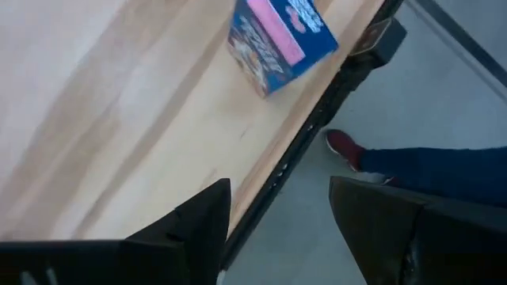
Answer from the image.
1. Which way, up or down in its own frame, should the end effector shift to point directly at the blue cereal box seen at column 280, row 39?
up
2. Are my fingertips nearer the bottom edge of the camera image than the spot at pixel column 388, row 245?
no
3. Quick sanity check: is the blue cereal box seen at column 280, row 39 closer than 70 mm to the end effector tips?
no
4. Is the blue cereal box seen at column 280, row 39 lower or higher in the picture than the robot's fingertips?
higher
